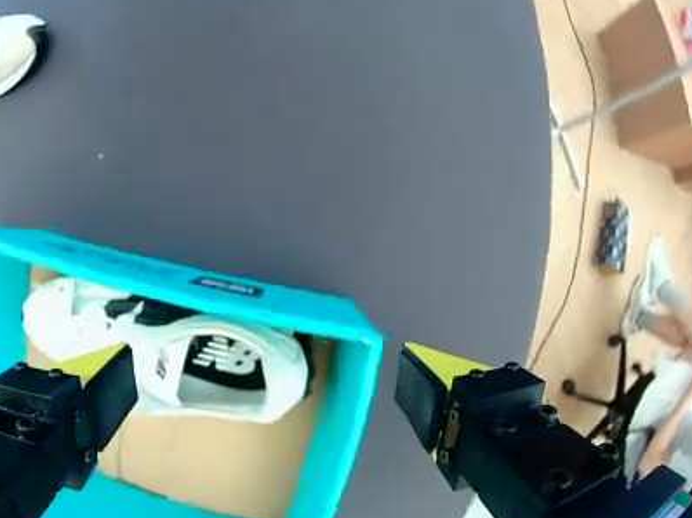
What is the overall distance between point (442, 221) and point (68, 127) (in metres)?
0.43

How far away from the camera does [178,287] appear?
9.01 inches

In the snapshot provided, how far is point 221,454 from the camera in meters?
0.35

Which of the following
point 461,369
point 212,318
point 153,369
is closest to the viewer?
point 461,369

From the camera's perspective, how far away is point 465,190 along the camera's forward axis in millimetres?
379

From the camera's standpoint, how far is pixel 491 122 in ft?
1.25

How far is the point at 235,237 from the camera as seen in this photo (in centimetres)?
34.7

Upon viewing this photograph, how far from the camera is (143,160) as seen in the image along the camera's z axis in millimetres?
330

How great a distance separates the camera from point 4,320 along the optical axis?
0.27 m

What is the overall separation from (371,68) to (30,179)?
0.42 metres

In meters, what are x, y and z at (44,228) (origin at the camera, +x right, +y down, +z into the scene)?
(-0.339, -0.024, 0.315)

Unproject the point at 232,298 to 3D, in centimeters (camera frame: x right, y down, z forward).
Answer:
(-7.6, 2.7, 23.9)

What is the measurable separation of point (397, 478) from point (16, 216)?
56.0 centimetres

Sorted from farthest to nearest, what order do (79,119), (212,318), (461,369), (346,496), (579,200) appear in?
1. (579,200)
2. (346,496)
3. (79,119)
4. (212,318)
5. (461,369)

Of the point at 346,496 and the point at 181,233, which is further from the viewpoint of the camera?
the point at 346,496

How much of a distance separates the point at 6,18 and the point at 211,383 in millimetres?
502

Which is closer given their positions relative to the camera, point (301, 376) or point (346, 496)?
point (301, 376)

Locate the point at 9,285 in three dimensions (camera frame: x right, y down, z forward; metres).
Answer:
(-0.359, 0.045, 0.277)

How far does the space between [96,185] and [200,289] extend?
206 millimetres

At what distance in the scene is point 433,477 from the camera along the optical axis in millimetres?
395

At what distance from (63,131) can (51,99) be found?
0.176 feet

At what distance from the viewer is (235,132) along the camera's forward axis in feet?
1.12

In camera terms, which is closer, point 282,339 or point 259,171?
point 282,339
